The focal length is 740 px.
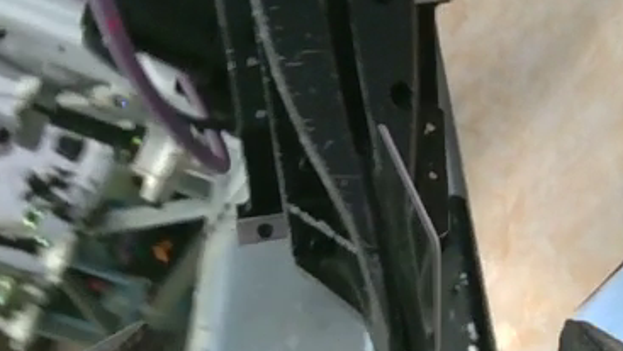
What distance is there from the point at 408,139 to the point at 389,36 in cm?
3.3

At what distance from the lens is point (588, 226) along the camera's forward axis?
42.5 cm

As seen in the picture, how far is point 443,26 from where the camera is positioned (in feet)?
2.357

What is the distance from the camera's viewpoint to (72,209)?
3560mm

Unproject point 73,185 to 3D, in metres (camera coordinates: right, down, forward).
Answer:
(-1.076, 0.055, 3.484)

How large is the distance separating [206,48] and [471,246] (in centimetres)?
28.9

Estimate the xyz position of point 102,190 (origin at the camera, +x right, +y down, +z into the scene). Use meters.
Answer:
(-0.955, 0.079, 3.513)

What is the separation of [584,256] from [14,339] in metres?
4.708

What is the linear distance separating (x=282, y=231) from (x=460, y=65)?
0.425 meters

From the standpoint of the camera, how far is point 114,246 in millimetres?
4048

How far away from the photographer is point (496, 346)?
45.9 cm

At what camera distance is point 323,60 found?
228 mm

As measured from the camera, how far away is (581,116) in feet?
1.547

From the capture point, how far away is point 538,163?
1.622ft

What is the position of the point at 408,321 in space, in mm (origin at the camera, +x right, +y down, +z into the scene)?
(27, 41, 201)

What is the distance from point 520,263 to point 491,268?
0.100 ft

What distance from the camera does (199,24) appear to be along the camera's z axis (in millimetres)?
310
